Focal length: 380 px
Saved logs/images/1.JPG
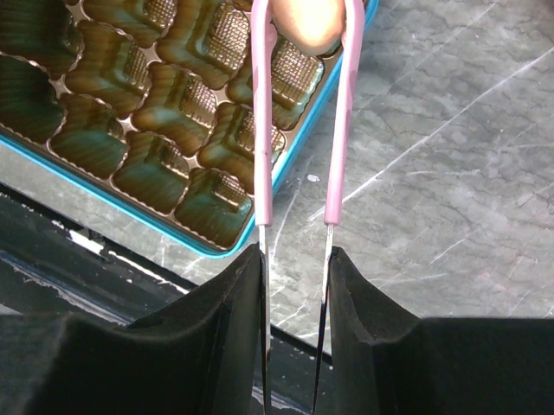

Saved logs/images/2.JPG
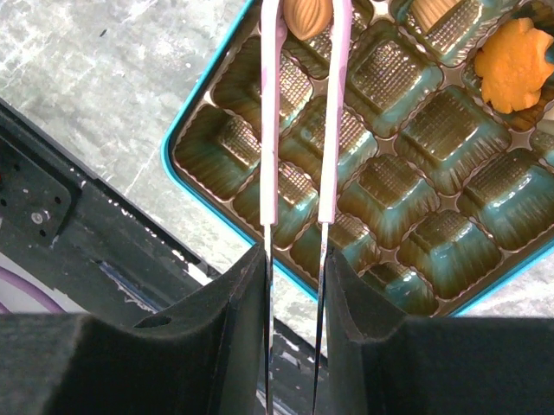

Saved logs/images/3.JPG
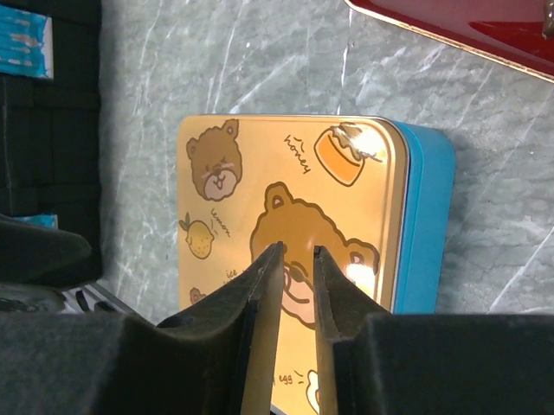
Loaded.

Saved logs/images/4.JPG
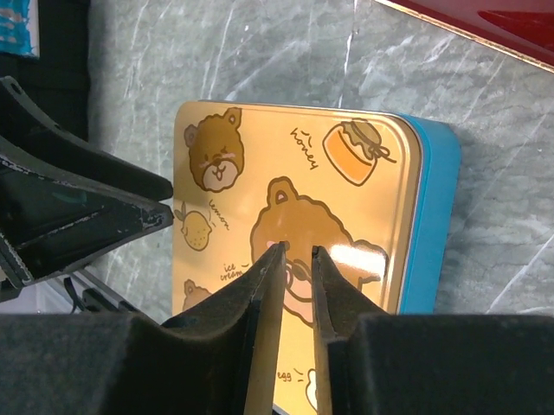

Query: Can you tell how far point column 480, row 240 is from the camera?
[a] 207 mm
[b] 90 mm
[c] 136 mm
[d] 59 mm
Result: [a]
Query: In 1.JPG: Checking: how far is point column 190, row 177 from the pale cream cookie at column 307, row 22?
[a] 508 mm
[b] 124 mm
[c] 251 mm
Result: [b]
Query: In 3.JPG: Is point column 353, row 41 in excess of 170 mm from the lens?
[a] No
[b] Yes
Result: [b]
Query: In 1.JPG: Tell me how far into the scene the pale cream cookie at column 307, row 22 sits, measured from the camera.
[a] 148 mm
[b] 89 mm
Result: [a]
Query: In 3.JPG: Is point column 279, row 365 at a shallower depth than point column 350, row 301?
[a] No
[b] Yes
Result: [a]
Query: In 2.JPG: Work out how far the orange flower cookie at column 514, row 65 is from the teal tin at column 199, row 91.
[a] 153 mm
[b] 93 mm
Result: [a]
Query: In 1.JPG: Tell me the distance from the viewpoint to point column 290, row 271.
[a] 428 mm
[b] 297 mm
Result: [b]
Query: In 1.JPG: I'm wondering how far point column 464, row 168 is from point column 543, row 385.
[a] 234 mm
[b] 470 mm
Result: [a]
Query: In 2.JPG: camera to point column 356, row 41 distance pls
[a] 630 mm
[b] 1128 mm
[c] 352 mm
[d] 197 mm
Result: [d]
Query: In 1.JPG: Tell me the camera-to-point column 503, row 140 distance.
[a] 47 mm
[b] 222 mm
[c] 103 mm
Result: [b]
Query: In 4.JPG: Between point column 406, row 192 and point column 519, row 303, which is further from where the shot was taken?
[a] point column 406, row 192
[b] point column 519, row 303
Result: [b]
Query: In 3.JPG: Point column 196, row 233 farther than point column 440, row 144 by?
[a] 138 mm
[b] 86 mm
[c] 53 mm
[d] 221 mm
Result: [b]
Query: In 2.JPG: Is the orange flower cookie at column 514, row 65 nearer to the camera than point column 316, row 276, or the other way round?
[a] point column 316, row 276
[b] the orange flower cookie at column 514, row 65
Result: [b]
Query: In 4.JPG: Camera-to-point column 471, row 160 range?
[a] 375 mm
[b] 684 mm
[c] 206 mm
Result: [c]
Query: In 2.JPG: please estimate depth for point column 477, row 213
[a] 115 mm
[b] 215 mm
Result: [b]
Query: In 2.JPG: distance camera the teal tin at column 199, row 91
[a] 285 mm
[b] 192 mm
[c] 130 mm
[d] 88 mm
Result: [b]
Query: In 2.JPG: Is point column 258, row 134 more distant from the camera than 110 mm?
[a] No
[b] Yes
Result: [b]
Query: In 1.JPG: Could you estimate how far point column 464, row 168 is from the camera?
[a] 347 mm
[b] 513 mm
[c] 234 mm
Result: [c]
